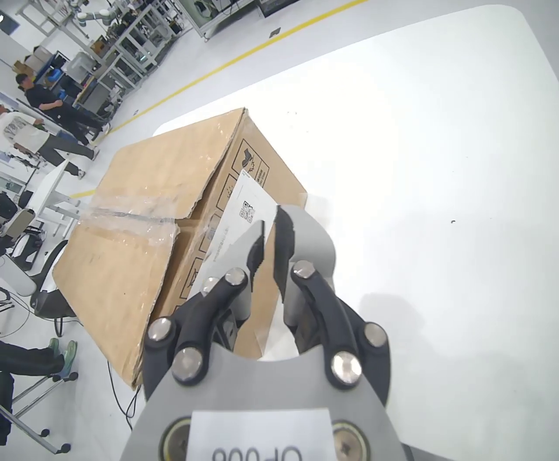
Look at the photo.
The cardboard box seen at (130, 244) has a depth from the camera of 204 millimetres.
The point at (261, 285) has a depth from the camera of 240 millimetres.
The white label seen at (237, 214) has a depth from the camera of 202 millimetres.
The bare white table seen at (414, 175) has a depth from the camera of 247 millimetres.
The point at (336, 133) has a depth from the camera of 335 millimetres.
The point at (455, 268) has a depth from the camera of 194 millimetres.
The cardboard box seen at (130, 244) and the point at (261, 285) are 141 millimetres apart.
